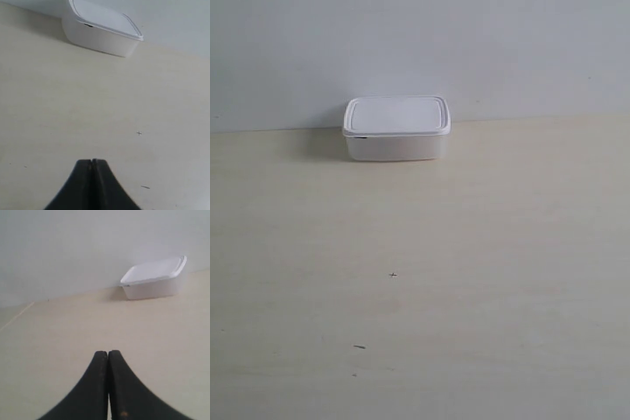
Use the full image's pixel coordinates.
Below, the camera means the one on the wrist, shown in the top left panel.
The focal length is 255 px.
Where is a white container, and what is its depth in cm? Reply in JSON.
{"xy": [100, 27], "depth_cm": 55.5}
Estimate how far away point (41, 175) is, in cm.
30.1
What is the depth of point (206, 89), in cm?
69.2
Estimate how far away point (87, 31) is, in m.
0.555
